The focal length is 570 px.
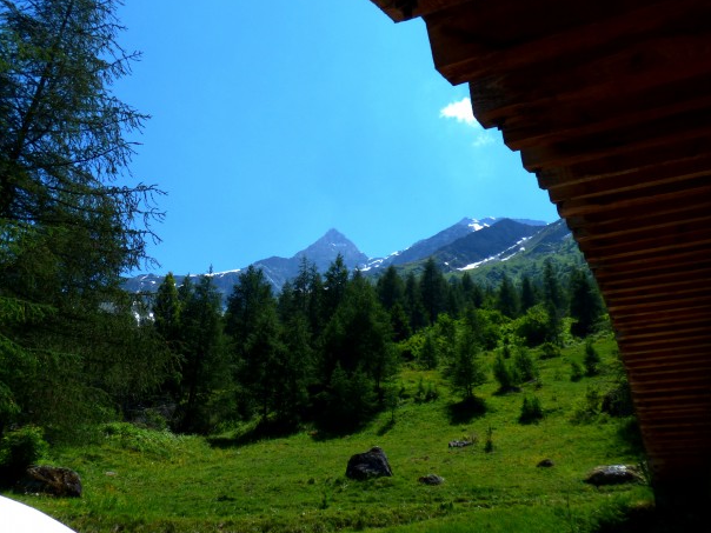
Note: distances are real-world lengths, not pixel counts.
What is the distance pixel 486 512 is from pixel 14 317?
14.7 m

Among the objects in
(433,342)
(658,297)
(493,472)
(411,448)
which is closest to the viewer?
(658,297)

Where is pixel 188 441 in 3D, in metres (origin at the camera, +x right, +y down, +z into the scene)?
(-10.46, 11.00, 35.40)

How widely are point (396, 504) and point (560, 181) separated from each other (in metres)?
20.0

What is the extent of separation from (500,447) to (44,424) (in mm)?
22164

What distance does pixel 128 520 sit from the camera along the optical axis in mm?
17667

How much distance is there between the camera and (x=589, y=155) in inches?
106

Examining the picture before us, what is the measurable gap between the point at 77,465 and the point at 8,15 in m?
19.8

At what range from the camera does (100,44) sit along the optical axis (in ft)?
43.3

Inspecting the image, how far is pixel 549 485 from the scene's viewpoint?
844 inches

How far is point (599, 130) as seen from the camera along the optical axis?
2527mm

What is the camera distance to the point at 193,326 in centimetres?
4879

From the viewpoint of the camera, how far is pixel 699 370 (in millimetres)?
7047

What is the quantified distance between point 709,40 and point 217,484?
1020 inches

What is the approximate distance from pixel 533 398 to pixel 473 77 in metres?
34.4

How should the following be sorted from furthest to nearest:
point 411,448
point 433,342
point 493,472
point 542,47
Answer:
1. point 433,342
2. point 411,448
3. point 493,472
4. point 542,47

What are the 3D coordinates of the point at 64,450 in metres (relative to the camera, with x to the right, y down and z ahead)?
(-13.57, 8.56, 25.92)

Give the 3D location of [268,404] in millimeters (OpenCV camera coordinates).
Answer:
(-6540, 10354, 42837)

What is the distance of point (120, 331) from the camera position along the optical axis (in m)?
12.3

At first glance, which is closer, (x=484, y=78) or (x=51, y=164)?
(x=484, y=78)

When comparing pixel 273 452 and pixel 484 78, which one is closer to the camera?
pixel 484 78

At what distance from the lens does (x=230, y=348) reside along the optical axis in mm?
49539

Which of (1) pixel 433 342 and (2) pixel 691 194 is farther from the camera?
(1) pixel 433 342
